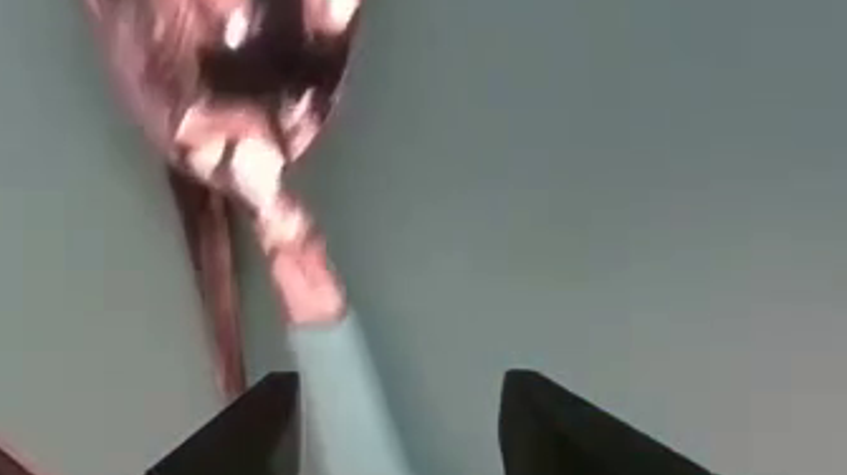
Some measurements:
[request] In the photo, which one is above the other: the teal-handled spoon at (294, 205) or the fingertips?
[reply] the teal-handled spoon at (294, 205)
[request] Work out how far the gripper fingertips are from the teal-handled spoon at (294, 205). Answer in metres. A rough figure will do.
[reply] 0.04
